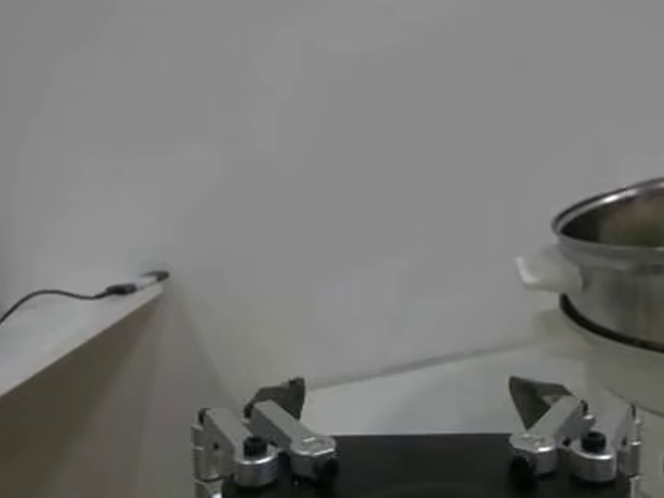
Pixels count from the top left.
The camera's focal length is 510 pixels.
Query: Find the depth of pixel (x=191, y=149).
A. 448 millimeters
B. 1867 millimeters
C. 1160 millimeters
D. 721 millimeters
Result: D
Query: Checking: how far is pixel (x=449, y=93) from my camera right now?
A. 1168 millimeters
B. 657 millimeters
Result: B
Query: Can you tell how far pixel (x=2, y=188) is from the camera?
A. 770 millimeters
B. 373 millimeters
Result: A
Query: Where along the depth axis is pixel (x=30, y=11), counting from the camera?
A. 716 millimeters
B. 435 millimeters
C. 1181 millimeters
D. 264 millimeters
Result: A
Query: From where this photo was taken, how far away is pixel (x=152, y=115)?
A. 719 millimeters
B. 1215 millimeters
Result: A
